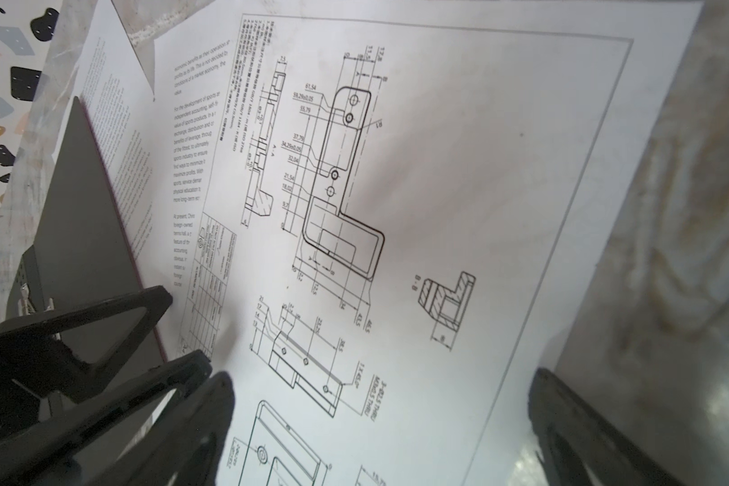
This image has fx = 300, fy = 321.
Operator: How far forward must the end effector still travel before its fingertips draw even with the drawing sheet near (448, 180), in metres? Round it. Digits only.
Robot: 0.04
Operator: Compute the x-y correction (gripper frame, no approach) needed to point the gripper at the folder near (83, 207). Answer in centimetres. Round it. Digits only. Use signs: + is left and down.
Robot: +29, +4
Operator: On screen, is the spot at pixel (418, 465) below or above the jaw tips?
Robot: below
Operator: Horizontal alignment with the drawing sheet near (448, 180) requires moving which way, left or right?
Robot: right
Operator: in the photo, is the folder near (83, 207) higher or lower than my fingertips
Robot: higher
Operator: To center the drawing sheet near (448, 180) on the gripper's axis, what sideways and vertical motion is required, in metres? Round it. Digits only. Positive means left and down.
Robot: -0.03, -0.05
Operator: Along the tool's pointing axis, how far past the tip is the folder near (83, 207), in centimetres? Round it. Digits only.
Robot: 21
